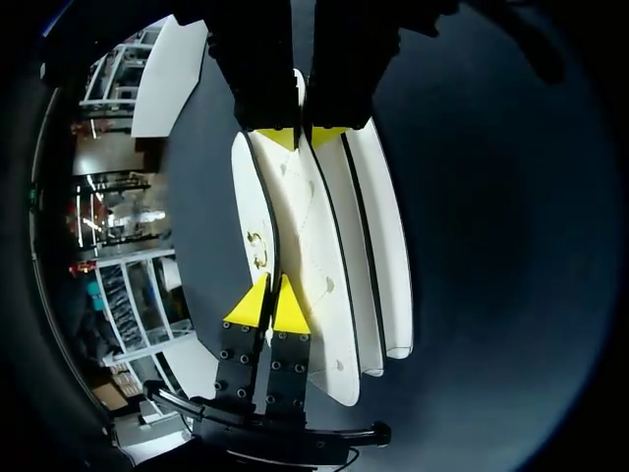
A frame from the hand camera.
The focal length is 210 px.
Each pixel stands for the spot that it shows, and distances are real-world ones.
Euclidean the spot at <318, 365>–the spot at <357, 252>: 0.09 metres
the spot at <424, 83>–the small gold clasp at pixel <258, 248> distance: 0.18 metres
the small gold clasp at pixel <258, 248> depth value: 0.15 metres
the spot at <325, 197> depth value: 0.10 metres
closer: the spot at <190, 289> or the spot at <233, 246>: the spot at <233, 246>
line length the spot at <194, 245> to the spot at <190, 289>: 0.18 metres
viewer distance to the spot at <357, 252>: 0.11 metres
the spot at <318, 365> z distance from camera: 0.12 metres
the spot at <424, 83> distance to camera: 0.10 metres
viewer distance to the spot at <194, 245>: 0.43 metres
